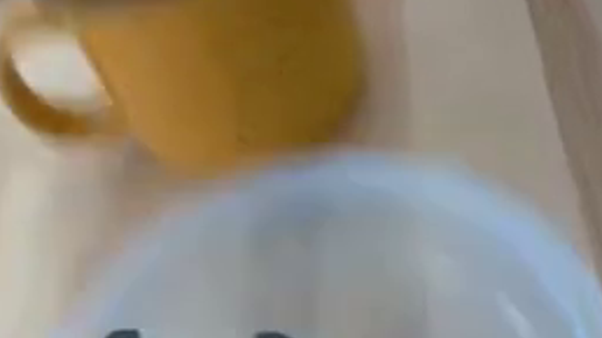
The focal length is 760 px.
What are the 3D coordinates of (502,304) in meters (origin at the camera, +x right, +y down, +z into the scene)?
(0.037, 0.026, 0.154)

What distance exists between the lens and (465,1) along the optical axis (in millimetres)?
323

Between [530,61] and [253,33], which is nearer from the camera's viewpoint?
[253,33]

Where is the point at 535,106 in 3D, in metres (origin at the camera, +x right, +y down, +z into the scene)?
(0.075, -0.020, 0.277)

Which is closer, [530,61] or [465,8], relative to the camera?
[530,61]

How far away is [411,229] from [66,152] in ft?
0.68

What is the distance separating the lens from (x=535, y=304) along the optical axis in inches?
5.56

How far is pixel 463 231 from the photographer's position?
15.3 cm

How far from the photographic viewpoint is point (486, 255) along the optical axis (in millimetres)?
152

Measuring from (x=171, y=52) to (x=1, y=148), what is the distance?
0.15 metres

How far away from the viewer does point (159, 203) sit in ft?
0.96

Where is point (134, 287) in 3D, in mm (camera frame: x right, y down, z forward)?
(-37, 26, 162)

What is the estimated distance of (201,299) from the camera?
6.93 inches

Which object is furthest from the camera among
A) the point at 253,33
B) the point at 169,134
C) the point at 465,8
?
the point at 465,8

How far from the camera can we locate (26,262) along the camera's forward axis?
29.0 cm

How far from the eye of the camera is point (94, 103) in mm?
310

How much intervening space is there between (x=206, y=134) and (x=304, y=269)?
10.3cm

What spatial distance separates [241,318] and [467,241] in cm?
6.0

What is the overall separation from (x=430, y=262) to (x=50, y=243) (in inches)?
7.04

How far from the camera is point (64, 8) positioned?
0.24 m

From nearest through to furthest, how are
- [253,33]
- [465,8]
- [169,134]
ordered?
[253,33] < [169,134] < [465,8]

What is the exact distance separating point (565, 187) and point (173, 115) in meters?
0.13
